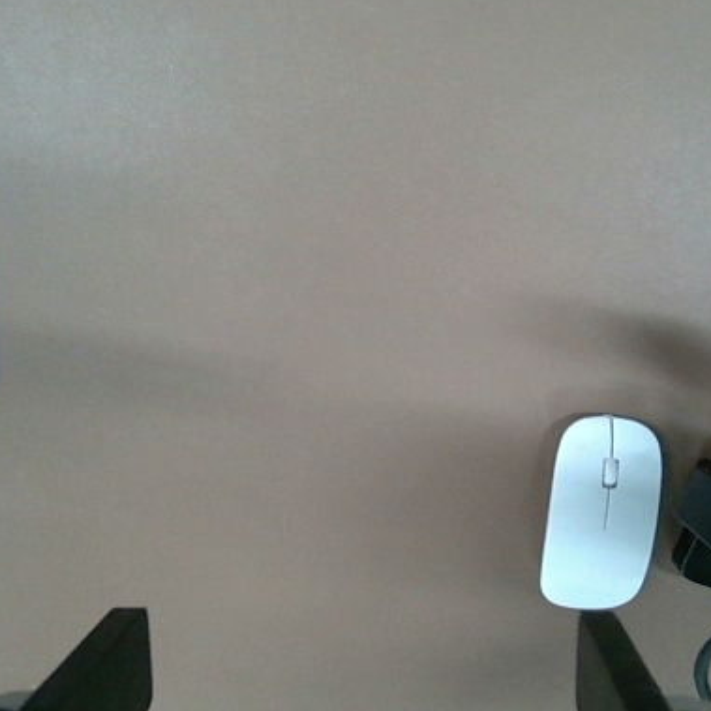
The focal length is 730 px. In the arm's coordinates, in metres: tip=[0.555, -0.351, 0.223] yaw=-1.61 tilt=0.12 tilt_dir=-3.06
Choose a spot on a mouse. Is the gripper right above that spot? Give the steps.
Mouse: pixel (605, 494)
Going straight down, the gripper lands at: (383, 404)
Offset right in the image ≈ 0.114 m
Offset up in the image ≈ -0.045 m
Image right, in the arm's axes = (cos(yaw), sin(yaw)) = (cos(-1.61), sin(-1.61)) = (-0.039, -0.999)
Image up, in the arm's axes = (-sin(yaw), cos(yaw)) = (0.999, -0.039)
Move = offset right × image right + offset up × image up = 0.114 × (-0.039, -0.999) + (-0.045) × (0.999, -0.039) = (-0.049, -0.112) m
New position = tip + move = (0.555, -0.351) + (-0.049, -0.112) = (0.506, -0.463) m
Distance to move = √((-0.049)² + (-0.112)²) = 0.122 m
Lined up (within 0.02 m)? 0.122 ≥ 0.02, so no
